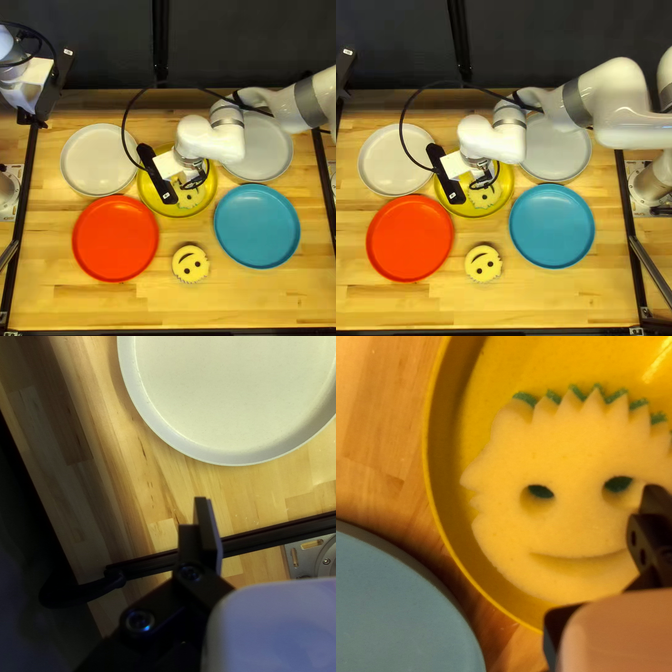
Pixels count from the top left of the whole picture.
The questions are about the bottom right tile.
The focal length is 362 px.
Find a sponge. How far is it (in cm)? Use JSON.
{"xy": [563, 523], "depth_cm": 16.1}
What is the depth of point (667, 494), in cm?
14.0
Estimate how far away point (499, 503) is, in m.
0.161
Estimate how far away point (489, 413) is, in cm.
17.9
